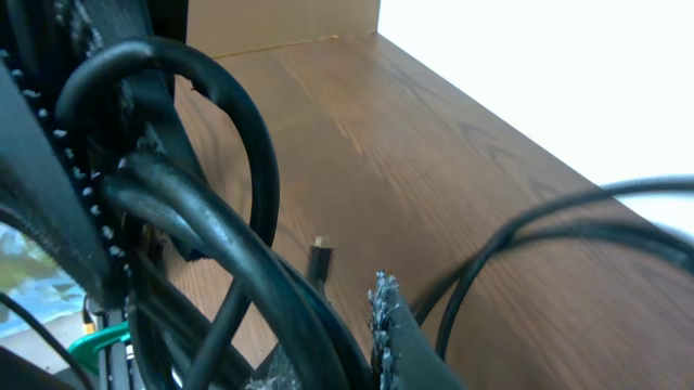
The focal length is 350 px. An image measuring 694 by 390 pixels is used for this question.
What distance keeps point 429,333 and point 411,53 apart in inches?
31.67

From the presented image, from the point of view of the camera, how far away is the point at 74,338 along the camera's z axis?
420 mm

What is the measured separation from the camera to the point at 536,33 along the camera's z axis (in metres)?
0.66

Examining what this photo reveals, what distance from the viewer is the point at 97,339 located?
1.306 ft

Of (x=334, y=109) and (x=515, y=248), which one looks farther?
(x=334, y=109)

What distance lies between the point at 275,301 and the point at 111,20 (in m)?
0.07

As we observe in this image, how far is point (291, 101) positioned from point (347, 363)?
0.79 meters

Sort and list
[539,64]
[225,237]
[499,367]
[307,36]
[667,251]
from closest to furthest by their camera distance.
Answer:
[225,237] → [499,367] → [667,251] → [539,64] → [307,36]

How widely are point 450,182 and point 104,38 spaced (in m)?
0.61

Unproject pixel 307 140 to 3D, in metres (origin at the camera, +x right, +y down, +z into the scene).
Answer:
(-0.073, -0.106, 0.706)

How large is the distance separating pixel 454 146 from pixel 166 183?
0.70m

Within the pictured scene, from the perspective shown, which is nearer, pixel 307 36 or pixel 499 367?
pixel 499 367

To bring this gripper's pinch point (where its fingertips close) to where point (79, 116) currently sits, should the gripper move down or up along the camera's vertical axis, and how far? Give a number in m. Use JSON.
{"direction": "up", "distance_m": 0.049}

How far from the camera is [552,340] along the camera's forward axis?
0.44 metres

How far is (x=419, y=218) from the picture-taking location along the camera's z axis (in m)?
0.57

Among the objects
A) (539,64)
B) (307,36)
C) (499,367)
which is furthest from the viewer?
(307,36)

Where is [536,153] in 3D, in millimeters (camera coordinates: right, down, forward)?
(387, -81, 705)

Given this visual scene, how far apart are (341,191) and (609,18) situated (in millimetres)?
505

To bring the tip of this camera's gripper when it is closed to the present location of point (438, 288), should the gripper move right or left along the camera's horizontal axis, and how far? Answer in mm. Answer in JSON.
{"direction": "right", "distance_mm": 131}

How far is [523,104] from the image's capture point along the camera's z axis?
72.9 cm

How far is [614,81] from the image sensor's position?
0.57 m

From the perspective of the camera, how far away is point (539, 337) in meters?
0.44

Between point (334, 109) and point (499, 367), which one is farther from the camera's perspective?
point (334, 109)

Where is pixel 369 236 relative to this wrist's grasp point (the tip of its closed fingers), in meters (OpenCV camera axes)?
(0.039, 0.032, 0.447)

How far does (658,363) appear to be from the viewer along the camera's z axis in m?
0.42

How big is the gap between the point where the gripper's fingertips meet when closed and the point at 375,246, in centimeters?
43.9

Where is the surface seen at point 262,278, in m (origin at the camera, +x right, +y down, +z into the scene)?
(-0.014, 0.015, 0.060)
